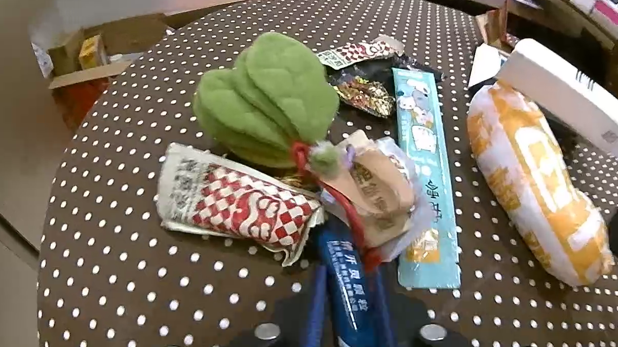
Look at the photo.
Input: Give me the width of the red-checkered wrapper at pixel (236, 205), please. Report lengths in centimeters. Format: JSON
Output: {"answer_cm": 3.2}
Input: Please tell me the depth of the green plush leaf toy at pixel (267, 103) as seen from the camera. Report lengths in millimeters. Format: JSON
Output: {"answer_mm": 128}
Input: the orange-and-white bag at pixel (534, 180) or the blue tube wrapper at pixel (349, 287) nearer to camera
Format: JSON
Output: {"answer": "blue tube wrapper"}
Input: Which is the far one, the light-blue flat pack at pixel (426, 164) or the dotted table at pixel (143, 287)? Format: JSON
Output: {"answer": "light-blue flat pack"}
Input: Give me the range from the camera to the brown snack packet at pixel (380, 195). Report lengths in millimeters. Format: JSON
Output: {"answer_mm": 133}
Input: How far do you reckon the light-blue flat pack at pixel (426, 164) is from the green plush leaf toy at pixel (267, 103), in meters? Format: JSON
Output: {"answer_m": 0.091}
